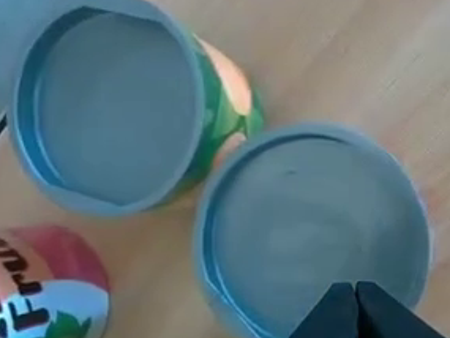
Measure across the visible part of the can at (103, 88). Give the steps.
Real size ≈ 6.4 cm
Opposite edges: (49, 26), (191, 187)
Size in pixels = sqrt((191 - 49)^2 + (187 - 26)^2) = 215 px
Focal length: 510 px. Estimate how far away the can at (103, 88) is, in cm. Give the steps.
Distance from the camera = focal length * real size / size in pixels = 510 * 6.4 / 215 = 15.2 cm
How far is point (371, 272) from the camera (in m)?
0.123
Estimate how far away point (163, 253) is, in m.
0.211
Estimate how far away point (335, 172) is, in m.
0.124
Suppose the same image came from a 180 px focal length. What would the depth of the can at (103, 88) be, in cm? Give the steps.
Distance from the camera = focal length * real size / size in pixels = 180 * 6.4 / 215 = 5.4 cm
